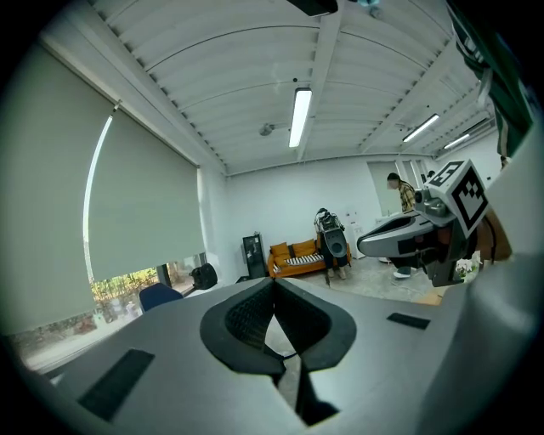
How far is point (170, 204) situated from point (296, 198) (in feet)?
10.497

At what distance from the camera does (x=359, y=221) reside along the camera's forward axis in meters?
3.689

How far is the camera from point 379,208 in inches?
147.10

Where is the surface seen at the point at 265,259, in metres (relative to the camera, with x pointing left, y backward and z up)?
(0.238, -3.561, -1.298)

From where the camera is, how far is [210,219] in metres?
2.645

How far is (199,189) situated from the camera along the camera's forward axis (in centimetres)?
270.1

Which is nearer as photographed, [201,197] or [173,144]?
[173,144]

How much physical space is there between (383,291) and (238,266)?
357.2 centimetres

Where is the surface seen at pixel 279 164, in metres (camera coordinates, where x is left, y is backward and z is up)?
(-0.170, -3.910, 1.602)

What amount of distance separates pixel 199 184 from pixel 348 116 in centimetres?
387.4

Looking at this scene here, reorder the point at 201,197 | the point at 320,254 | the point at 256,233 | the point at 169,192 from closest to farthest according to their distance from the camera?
the point at 169,192, the point at 201,197, the point at 320,254, the point at 256,233

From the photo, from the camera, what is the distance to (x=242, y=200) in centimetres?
393.0

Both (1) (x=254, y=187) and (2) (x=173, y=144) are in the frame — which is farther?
(1) (x=254, y=187)

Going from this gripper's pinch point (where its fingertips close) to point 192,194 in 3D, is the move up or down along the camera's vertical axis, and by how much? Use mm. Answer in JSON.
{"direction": "up", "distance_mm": 488}

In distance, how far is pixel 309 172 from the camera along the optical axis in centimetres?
396.6

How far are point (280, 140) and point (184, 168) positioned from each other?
2393 millimetres

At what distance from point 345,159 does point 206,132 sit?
4326 millimetres

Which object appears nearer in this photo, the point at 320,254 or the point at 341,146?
the point at 320,254

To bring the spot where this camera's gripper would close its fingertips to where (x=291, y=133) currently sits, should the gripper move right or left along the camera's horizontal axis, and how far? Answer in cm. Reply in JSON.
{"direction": "right", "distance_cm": 34.4}

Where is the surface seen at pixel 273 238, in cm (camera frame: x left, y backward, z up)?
(1.8, -374.2, -70.4)

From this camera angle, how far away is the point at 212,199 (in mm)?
2859

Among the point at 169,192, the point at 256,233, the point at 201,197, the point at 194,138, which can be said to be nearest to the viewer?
the point at 169,192

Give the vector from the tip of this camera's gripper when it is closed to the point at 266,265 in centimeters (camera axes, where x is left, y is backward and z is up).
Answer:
(21.1, -324.9, -134.5)

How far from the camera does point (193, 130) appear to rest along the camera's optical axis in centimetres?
200.1

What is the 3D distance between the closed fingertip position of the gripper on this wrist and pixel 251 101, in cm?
264.5

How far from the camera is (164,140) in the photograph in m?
1.574

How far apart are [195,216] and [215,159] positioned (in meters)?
1.606
